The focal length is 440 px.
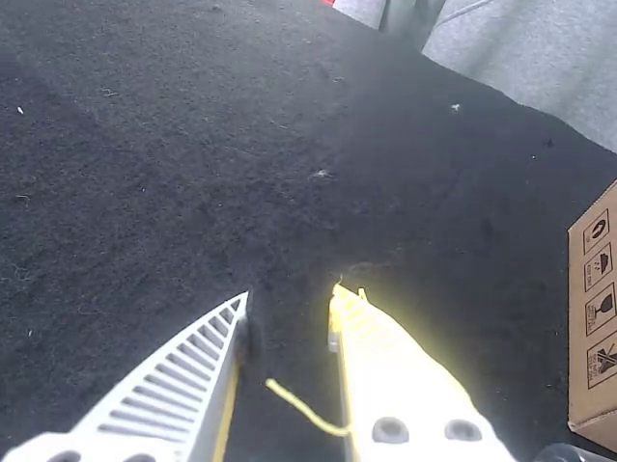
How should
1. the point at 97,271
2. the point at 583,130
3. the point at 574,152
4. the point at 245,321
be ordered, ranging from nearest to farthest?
the point at 245,321 < the point at 97,271 < the point at 574,152 < the point at 583,130

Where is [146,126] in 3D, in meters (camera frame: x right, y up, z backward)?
(-0.104, 0.067, -0.279)

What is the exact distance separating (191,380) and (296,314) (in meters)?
0.123

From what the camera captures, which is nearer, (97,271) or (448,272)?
(97,271)

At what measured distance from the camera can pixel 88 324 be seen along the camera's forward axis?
0.194 m

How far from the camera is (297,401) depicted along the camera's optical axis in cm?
19.4

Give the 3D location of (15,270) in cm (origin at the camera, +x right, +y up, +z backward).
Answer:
(-13.6, -1.8, -20.2)

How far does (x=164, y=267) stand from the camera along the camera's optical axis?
219 mm

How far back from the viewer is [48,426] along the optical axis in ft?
0.546

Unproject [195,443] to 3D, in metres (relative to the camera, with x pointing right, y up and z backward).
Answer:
(-0.021, -0.040, -0.083)

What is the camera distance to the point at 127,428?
8.3 cm

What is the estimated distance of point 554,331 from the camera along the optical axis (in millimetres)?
250

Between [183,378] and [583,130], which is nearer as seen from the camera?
[183,378]

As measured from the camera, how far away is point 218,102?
1.014 ft

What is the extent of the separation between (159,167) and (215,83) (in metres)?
0.097

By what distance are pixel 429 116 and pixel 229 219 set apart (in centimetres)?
19.8

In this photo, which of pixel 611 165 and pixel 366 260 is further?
pixel 611 165

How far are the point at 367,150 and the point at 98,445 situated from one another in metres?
0.267

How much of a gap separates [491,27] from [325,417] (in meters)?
0.563

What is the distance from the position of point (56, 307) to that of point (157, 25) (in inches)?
10.03

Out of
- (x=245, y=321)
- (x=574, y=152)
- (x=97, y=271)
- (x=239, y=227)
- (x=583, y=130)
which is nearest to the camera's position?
(x=245, y=321)

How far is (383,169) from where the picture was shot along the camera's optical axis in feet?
0.997

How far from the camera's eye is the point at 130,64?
0.315 metres
